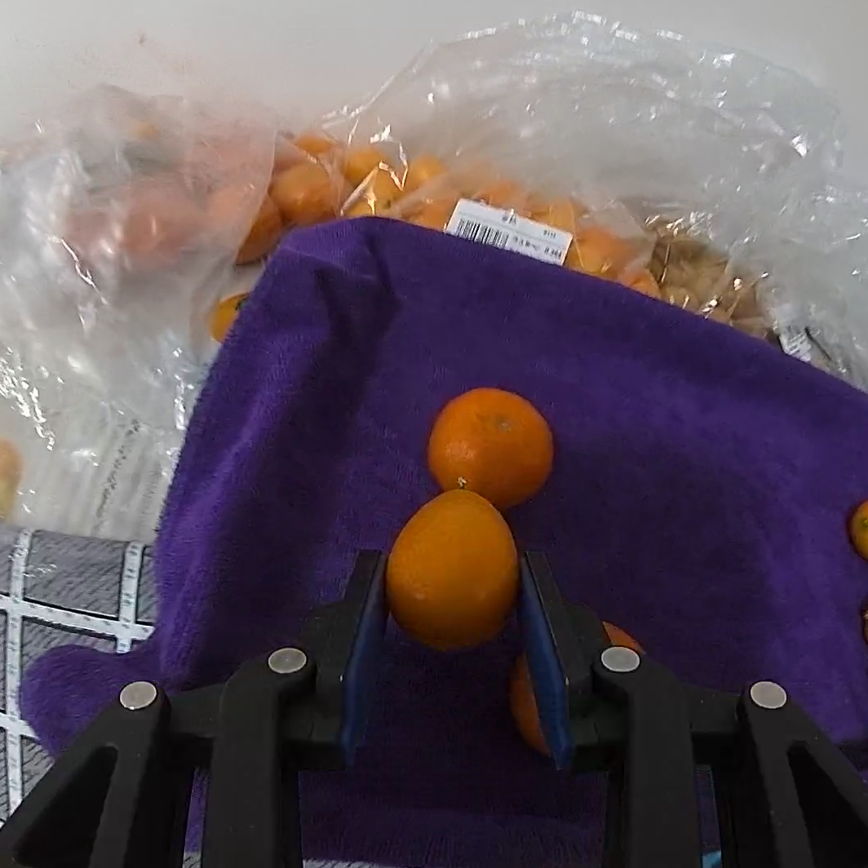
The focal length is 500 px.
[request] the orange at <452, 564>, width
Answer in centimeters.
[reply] 3 cm or so.
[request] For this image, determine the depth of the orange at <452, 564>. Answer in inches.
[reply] 4 in, roughly.
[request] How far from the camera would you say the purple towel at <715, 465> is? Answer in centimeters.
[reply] Maybe 20 cm.
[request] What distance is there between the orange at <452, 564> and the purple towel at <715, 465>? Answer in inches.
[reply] Somewhere around 6 in.
